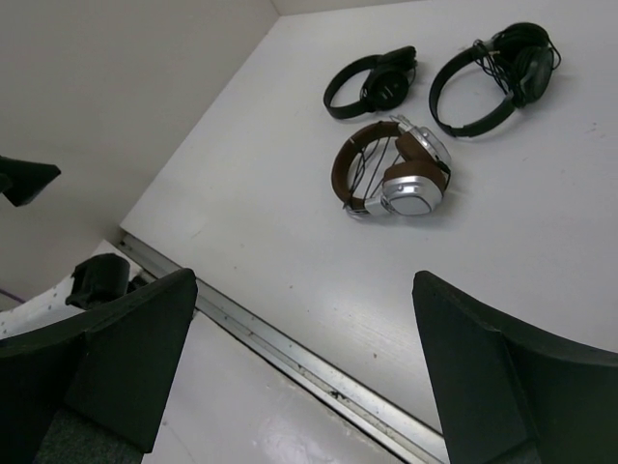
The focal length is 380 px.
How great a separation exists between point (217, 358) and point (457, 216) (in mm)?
384

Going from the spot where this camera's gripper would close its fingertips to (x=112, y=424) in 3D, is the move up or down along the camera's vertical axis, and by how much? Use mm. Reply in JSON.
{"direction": "down", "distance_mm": 28}

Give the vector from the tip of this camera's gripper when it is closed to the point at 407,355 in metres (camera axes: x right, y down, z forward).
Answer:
(0.107, 0.123, 0.279)

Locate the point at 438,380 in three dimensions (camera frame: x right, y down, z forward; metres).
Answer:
(0.038, 0.048, 0.119)

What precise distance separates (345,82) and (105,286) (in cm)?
55.0

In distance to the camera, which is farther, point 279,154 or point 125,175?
point 125,175

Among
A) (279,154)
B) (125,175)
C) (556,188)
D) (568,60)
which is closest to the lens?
(556,188)

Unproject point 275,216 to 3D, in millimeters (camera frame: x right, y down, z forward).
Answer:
(-70, -22, 641)

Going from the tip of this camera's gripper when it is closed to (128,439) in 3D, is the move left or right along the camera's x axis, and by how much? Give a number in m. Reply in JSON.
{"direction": "left", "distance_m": 0.043}

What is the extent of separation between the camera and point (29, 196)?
466mm

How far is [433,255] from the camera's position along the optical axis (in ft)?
1.56

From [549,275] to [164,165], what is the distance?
81.4cm

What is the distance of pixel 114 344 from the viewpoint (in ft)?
0.30

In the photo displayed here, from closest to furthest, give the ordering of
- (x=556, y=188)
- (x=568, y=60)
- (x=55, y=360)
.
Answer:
1. (x=55, y=360)
2. (x=556, y=188)
3. (x=568, y=60)

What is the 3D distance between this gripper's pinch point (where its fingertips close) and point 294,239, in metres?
0.45

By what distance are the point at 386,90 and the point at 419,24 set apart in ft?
0.72

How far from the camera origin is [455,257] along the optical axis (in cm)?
46.0

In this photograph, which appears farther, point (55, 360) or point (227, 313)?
point (227, 313)

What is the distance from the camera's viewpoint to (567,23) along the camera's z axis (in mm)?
562

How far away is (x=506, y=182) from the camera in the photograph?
0.48 m

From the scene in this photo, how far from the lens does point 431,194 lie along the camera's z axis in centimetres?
46.2

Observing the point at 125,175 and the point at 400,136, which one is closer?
the point at 400,136

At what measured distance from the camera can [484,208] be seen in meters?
0.47

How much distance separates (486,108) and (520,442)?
22.25 inches

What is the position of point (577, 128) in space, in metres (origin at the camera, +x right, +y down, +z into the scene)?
(0.328, -0.127, 0.471)

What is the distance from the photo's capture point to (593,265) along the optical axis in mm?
388

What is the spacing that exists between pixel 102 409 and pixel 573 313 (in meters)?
0.42
